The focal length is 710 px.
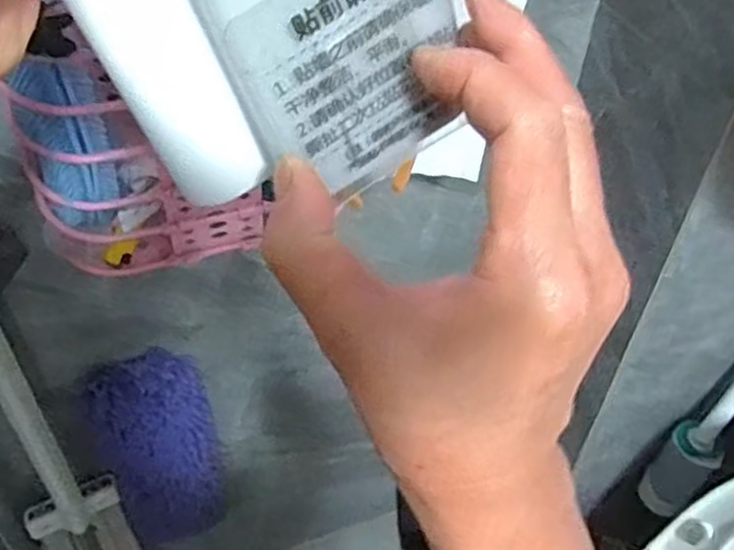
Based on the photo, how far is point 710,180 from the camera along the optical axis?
69.1 cm

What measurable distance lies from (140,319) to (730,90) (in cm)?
68.1

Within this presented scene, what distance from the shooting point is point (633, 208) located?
802 mm

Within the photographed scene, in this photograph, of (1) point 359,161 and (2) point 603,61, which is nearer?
(1) point 359,161

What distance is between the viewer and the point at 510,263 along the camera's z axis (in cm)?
17.0

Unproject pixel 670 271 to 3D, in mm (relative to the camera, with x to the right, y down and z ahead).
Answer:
(333, -8, 789)

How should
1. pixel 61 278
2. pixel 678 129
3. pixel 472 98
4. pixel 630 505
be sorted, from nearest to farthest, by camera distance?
1. pixel 472 98
2. pixel 678 129
3. pixel 61 278
4. pixel 630 505

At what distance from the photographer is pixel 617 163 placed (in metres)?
0.803

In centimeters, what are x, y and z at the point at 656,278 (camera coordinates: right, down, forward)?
(31.9, 0.0, 79.5)

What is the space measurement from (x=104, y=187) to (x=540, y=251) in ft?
1.390

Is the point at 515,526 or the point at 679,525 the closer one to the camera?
the point at 515,526

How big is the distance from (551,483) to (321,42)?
0.466ft

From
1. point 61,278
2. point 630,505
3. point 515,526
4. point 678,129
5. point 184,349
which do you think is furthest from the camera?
point 630,505

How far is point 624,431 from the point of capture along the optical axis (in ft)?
3.474

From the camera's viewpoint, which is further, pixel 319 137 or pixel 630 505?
pixel 630 505

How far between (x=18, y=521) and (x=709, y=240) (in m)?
0.941

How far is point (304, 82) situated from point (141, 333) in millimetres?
742

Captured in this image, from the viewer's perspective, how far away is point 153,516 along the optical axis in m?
1.102

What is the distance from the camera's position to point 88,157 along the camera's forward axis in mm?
486

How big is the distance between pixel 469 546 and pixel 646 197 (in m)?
0.647

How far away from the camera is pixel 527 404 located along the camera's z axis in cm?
18.9

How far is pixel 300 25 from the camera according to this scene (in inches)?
6.94

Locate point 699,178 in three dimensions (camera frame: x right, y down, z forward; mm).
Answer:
(324, -97, 691)
